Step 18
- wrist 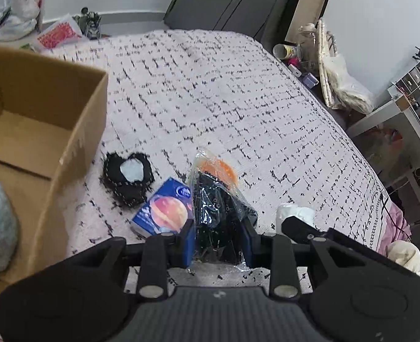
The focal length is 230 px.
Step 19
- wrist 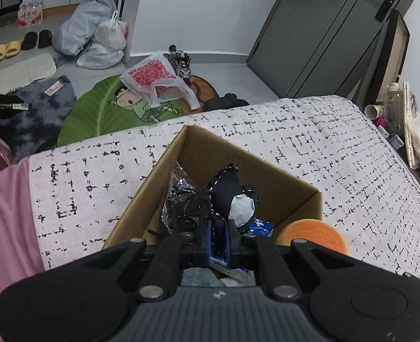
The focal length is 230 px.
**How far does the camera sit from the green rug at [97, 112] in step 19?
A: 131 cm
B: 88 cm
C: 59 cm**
B

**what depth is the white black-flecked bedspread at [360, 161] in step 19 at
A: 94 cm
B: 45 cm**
B

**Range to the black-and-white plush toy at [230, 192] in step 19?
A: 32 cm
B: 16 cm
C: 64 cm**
B

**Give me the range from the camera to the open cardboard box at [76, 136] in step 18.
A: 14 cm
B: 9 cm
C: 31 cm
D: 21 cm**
A

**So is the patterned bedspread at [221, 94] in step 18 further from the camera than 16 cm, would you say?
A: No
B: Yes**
B

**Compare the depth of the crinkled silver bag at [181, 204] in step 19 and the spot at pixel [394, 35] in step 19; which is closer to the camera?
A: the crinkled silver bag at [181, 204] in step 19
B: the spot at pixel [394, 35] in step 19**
A

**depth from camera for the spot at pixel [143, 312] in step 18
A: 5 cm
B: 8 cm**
A

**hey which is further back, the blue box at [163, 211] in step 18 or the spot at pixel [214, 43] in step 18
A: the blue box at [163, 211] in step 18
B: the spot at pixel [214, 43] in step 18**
B

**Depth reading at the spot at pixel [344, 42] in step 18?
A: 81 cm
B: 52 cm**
A

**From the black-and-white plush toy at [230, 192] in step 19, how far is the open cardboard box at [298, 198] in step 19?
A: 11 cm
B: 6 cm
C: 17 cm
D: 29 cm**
A

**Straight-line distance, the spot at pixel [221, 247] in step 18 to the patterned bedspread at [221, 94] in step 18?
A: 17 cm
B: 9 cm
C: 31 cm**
C

